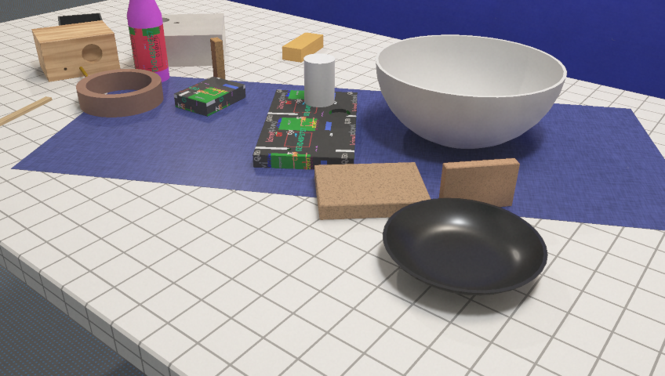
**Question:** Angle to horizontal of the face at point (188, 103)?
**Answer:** 90 deg.

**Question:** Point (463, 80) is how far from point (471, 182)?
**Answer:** 24 cm.

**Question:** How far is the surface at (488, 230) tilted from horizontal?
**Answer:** 31 deg.

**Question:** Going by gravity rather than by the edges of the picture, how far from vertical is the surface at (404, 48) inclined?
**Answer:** 7 deg.

